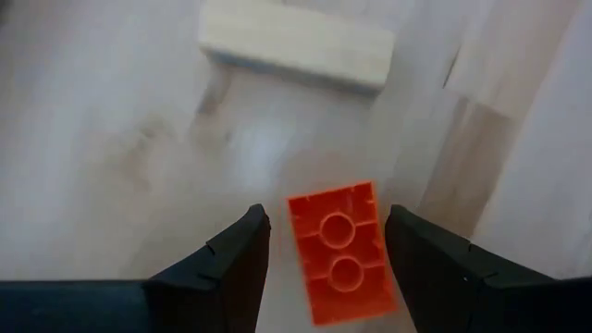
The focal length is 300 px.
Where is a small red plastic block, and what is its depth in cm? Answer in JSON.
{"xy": [334, 215], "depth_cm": 10.3}
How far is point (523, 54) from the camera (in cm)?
13.0
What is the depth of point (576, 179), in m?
0.130
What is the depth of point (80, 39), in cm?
12.8
